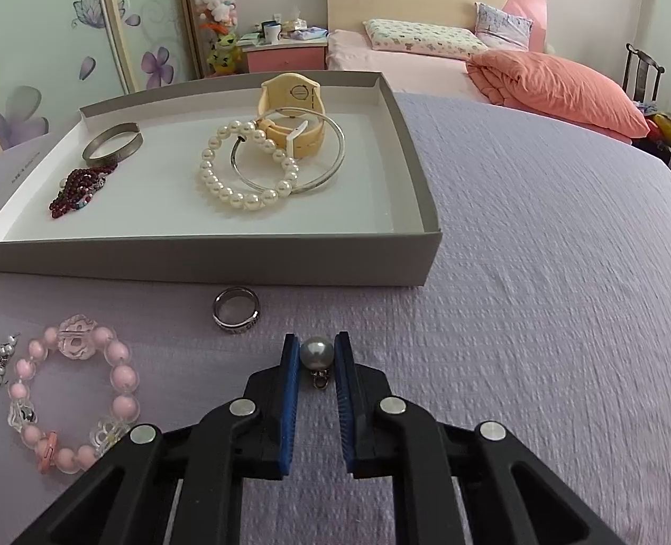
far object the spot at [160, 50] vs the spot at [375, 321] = spot at [160, 50]
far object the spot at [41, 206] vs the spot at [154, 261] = spot at [41, 206]
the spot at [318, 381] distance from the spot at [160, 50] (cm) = 190.1
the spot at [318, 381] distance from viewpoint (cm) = 12.3
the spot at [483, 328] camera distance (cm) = 13.8
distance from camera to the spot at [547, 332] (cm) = 13.5
